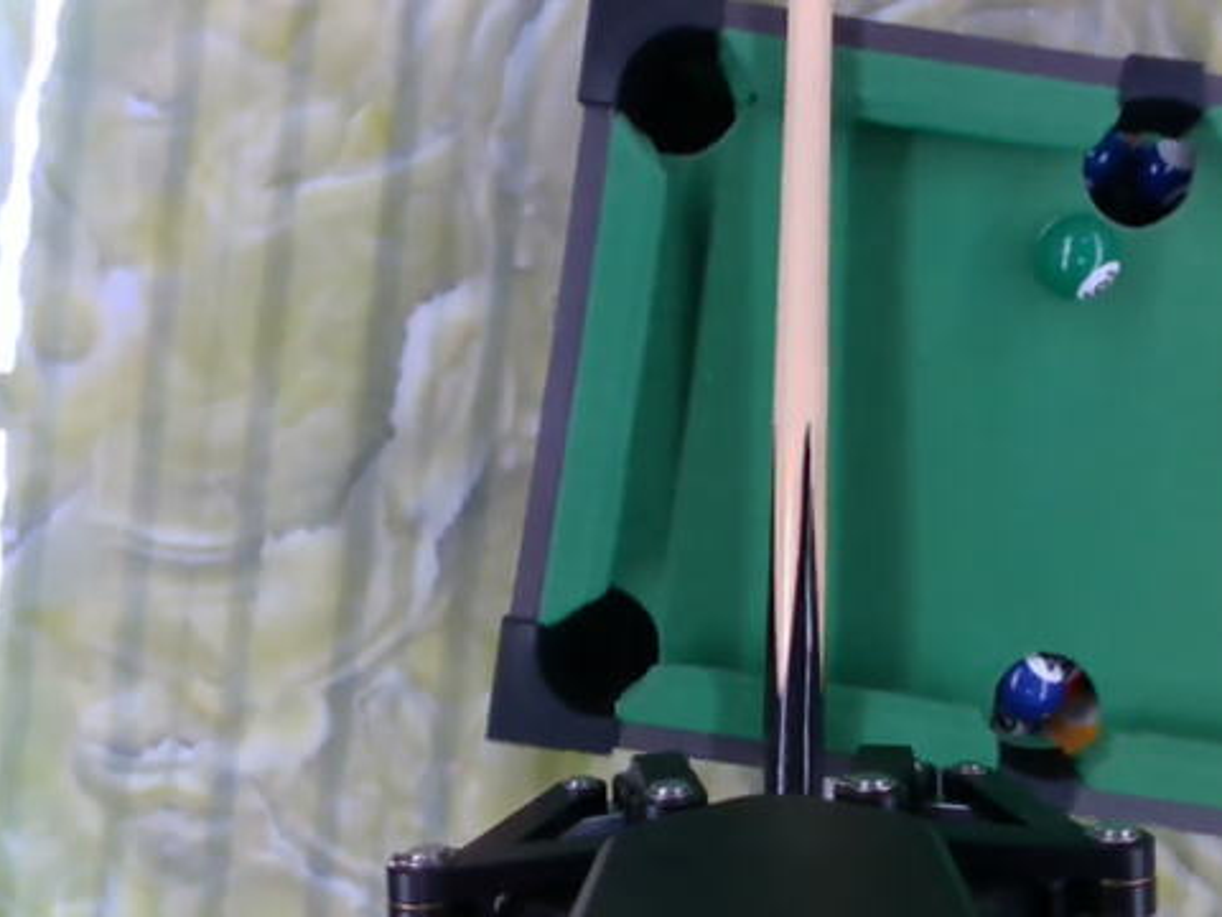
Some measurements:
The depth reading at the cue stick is 34.4 cm.
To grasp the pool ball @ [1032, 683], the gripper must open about 2.1 cm.
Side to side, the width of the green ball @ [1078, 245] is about 2.5 cm.
